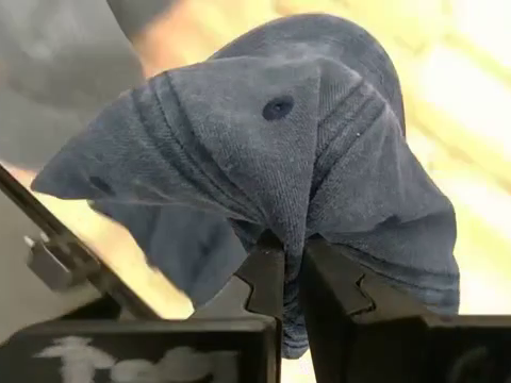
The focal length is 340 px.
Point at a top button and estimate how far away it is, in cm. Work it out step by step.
Position in the image: (278, 109)
Opposite edges: (263, 116), (291, 101)
Size in the image = sqrt((291 - 263)**2 + (116 - 101)**2) = 32 px
True size ~ 1.0 cm
Distance from the camera = focal length * true size / size in the image = 340 * 1.0 / 32 = 10.6 cm
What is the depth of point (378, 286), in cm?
6.8
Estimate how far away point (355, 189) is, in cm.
11.5
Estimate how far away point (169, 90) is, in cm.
11.6
